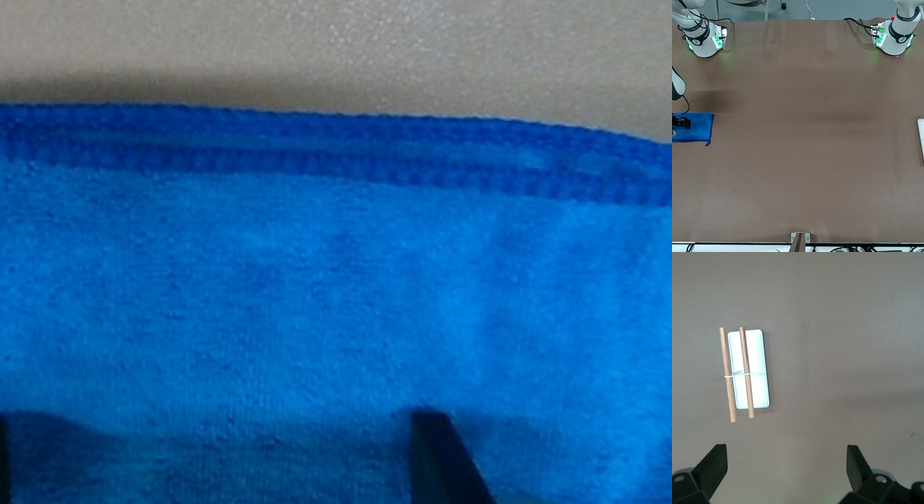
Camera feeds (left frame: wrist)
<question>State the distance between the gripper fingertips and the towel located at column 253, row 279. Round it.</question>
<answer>0.04 meters.</answer>
